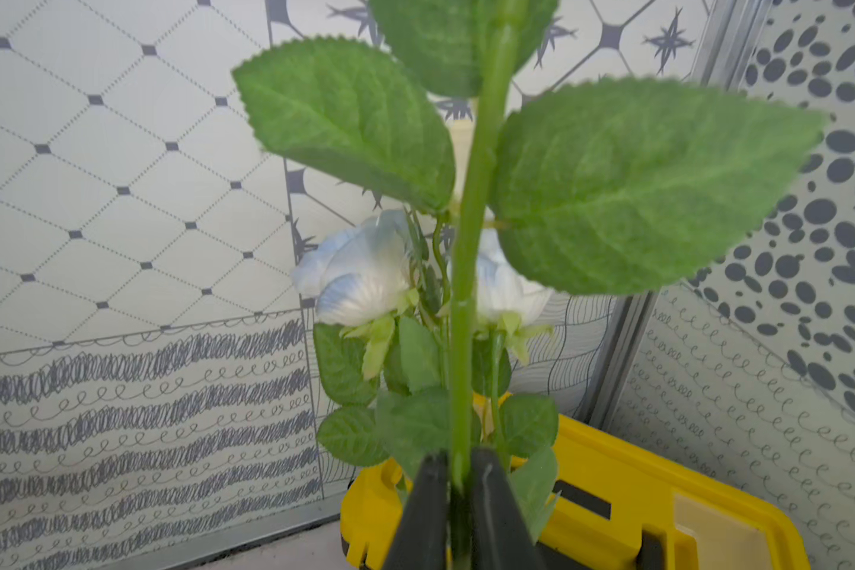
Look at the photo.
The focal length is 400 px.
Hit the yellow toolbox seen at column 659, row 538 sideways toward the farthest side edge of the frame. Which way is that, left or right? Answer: left
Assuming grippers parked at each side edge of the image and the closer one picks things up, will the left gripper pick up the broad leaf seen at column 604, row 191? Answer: no
